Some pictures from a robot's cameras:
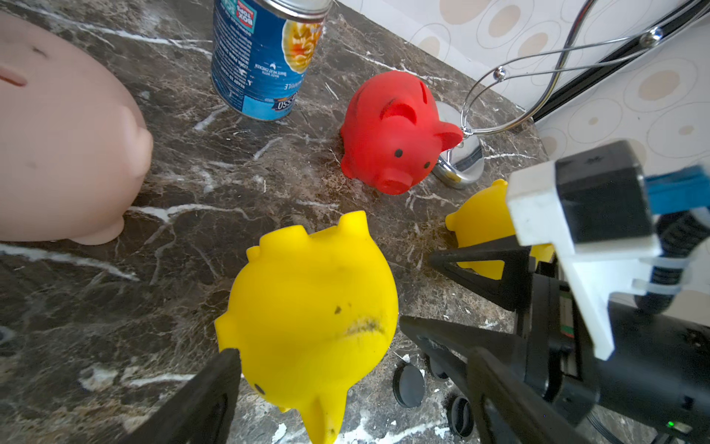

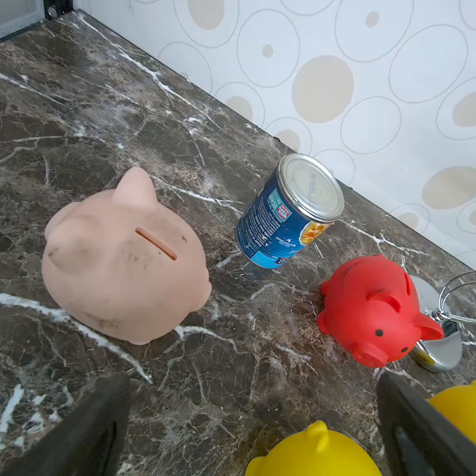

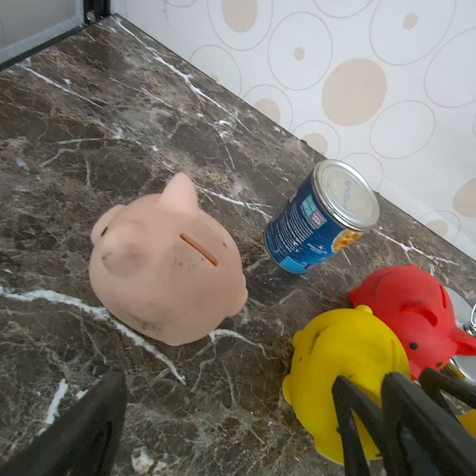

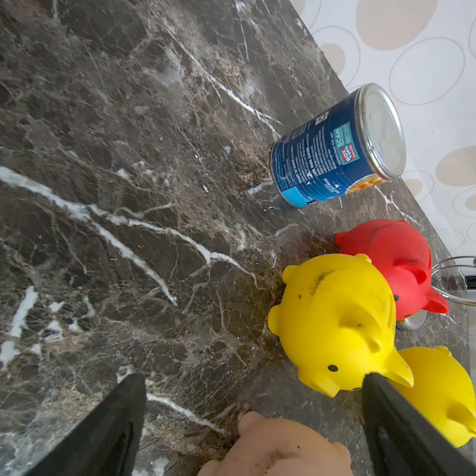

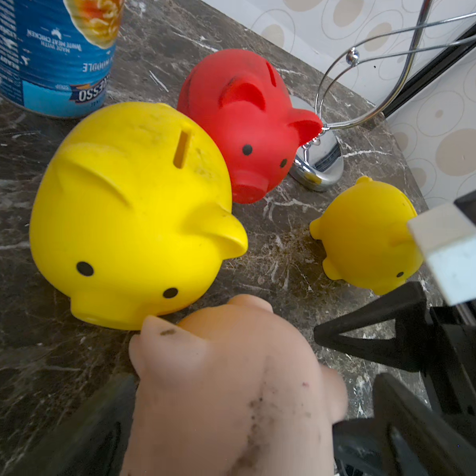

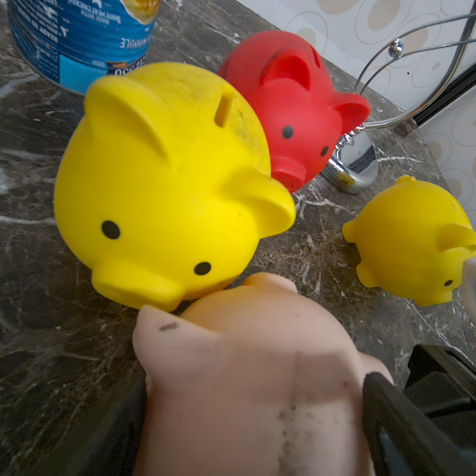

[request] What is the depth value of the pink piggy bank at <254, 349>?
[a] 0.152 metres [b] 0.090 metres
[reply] b
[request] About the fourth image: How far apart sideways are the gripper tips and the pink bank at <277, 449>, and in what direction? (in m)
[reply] 0.017 metres to the right
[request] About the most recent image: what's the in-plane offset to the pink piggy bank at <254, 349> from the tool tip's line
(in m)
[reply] 0.001 metres to the right / 0.016 metres up
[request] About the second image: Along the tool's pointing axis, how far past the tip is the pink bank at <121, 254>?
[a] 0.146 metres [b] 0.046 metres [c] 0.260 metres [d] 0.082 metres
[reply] d
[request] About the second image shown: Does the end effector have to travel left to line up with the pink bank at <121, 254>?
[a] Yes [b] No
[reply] a
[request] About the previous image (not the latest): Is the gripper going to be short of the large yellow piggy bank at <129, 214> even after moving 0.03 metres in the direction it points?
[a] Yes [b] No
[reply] a
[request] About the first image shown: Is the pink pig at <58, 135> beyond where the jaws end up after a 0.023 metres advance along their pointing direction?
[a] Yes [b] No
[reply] a
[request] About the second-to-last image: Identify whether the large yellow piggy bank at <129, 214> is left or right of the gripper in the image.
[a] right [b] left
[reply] b
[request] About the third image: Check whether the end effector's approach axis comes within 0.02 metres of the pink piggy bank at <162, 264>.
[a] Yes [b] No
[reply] b
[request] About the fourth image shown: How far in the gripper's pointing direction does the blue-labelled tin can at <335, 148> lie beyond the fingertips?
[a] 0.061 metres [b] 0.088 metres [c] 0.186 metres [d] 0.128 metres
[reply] c
